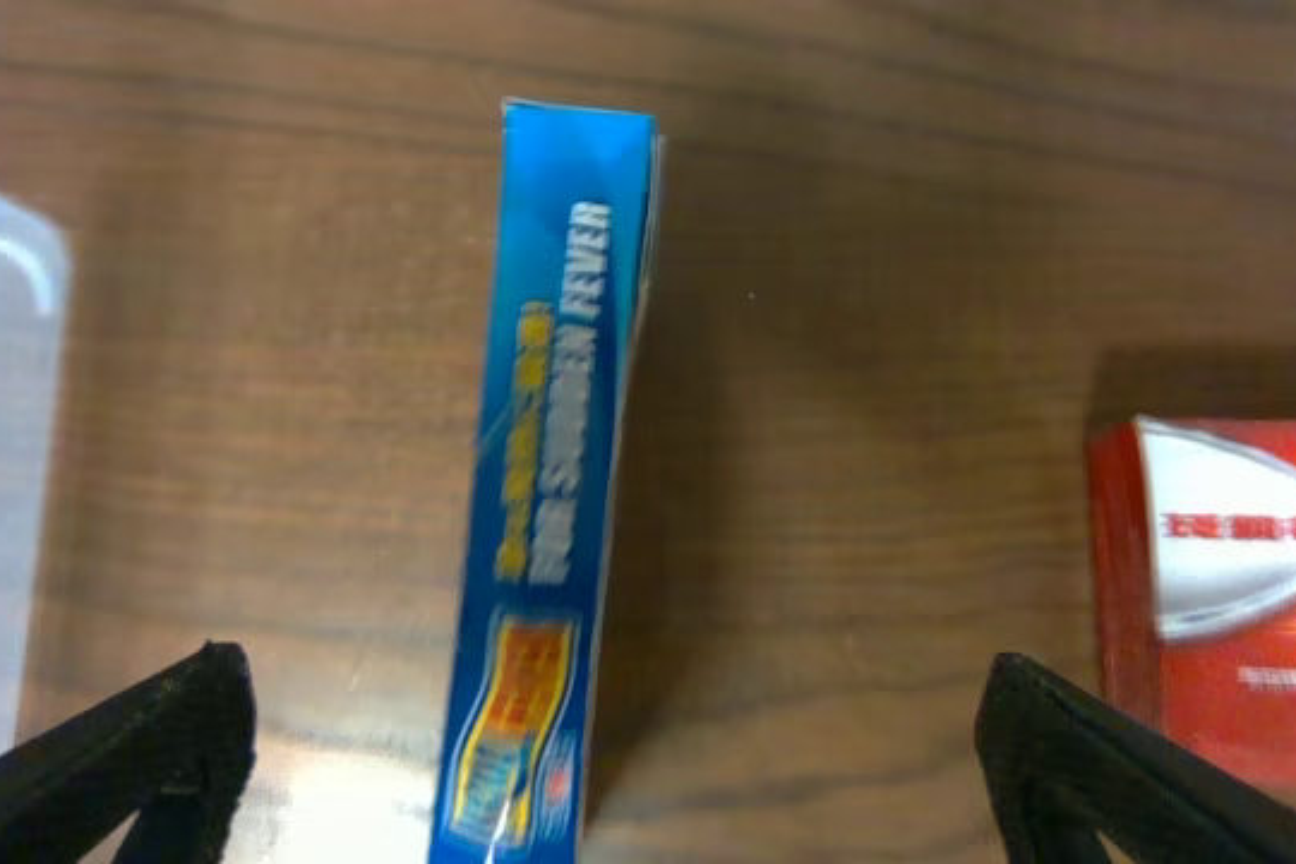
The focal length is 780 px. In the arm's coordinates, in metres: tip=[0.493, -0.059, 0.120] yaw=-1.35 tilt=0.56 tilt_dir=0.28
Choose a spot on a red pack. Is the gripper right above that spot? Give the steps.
Red pack: at (1237, 502)
Going straight down, the gripper lands at: (632, 608)
Error right in the picture: about 0.145 m
Error up in the picture: about 0.029 m
Picture right, in the arm's axes = (cos(yaw), sin(yaw)) = (cos(-1.35), sin(-1.35)) = (0.219, -0.976)
Picture up, in the arm's axes = (-sin(yaw), cos(yaw)) = (0.976, 0.219)
Move = error right * picture right + error up * picture up = 0.145 * (0.219, -0.976) + 0.029 * (0.976, 0.219) = (0.060, -0.135) m
Target = tip + move = (0.493, -0.059) + (0.060, -0.135) = (0.553, -0.194) m
Distance to move = sqrt(0.060^2 + (-0.135)^2) = 0.148 m
Lined up (within 0.02 m)? 0.148 >= 0.02, so no
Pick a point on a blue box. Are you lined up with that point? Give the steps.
Blue box: at (582, 152)
Going straight down, the gripper lands at: (632, 608)
Error right in the picture: about -0.006 m
Error up in the picture: about 0.082 m
Picture right, in the arm's axes = (cos(yaw), sin(yaw)) = (cos(-1.35), sin(-1.35)) = (0.219, -0.976)
Picture up, in the arm's axes = (-sin(yaw), cos(yaw)) = (0.976, 0.219)
Move = error right * picture right + error up * picture up = -0.006 * (0.219, -0.976) + 0.082 * (0.976, 0.219) = (0.079, 0.024) m
Target = tip + move = (0.493, -0.059) + (0.079, 0.024) = (0.572, -0.035) m
Distance to move = sqrt(0.079^2 + 0.024^2) = 0.083 m
Lined up (within 0.02 m)? 0.083 >= 0.02, so no
